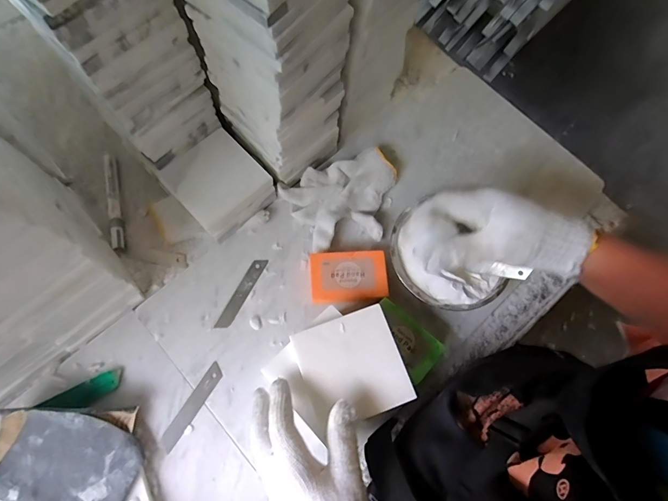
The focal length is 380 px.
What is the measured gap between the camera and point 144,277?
49.7cm

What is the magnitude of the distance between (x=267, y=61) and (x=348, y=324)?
0.839 ft

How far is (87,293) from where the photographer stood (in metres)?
0.401

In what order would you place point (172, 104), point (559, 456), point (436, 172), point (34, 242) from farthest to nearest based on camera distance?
point (436, 172), point (172, 104), point (34, 242), point (559, 456)

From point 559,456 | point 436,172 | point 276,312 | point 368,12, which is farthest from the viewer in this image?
point 436,172

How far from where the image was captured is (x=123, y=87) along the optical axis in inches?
14.04

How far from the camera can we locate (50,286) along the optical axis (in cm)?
36.3

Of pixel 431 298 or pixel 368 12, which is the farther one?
pixel 431 298

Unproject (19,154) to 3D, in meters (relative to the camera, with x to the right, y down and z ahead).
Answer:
(-0.367, -0.112, 0.441)

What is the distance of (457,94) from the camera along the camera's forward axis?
1.977 ft

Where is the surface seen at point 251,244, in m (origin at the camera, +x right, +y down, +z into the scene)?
(-0.110, -0.009, 0.502)

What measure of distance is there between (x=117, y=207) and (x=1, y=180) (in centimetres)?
19.7

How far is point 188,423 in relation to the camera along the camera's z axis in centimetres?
43.4

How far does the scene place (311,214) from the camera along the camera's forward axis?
506 millimetres

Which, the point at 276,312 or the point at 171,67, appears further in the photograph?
the point at 276,312

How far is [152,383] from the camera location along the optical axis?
445 millimetres

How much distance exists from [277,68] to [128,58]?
14.5 cm

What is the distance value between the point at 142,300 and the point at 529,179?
0.579 m

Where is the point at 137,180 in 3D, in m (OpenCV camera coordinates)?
(-0.277, -0.098, 0.534)

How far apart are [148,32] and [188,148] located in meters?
0.160

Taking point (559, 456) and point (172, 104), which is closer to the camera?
point (559, 456)

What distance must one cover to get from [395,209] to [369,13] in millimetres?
242

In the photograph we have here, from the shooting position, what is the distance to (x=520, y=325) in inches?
19.79
